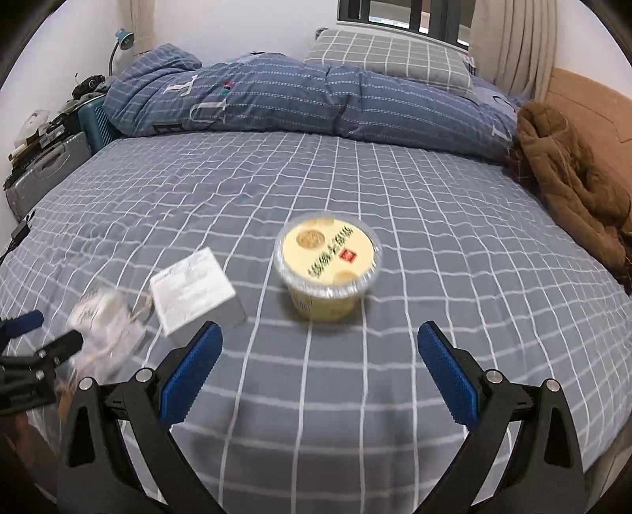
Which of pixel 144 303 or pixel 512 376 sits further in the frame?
pixel 144 303

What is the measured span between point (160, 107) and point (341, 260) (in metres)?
0.906

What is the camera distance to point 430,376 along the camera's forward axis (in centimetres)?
18.1

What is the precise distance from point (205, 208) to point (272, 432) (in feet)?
1.032

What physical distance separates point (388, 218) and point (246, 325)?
247 mm

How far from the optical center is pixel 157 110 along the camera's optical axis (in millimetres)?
610

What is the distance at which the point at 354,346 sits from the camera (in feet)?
0.656

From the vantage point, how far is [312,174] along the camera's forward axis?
448mm

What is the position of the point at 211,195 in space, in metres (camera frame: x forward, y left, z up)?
(0.367, 0.183, 0.103)

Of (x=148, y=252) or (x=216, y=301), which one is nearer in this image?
(x=216, y=301)

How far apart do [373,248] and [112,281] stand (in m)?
0.308

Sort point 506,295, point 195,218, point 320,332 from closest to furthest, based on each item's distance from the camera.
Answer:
point 320,332, point 506,295, point 195,218

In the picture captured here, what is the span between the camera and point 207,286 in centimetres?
18.8

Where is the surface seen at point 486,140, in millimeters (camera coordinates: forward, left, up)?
(592, -538, 381)

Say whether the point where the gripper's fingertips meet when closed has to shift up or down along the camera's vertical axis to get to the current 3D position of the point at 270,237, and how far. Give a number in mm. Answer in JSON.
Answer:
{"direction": "up", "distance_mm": 62}

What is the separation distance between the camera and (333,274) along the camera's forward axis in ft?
0.570

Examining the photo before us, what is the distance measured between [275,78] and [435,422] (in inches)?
30.79

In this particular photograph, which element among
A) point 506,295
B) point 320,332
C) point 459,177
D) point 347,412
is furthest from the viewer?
point 459,177

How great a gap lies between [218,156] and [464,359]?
0.599 meters

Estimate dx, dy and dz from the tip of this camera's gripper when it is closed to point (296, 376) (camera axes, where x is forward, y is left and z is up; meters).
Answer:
(0.049, 0.021, -0.058)

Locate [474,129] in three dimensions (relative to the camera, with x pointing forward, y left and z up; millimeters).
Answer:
(574, -479, 400)

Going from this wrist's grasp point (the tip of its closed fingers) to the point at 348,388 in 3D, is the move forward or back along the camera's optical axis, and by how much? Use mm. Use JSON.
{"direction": "forward", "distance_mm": 43}

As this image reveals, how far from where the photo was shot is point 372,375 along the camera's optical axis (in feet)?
0.594

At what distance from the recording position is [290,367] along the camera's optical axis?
0.600 ft

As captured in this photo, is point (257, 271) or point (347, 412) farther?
point (257, 271)

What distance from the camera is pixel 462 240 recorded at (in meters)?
0.316

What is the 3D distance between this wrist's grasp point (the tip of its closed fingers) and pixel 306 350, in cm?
7.9
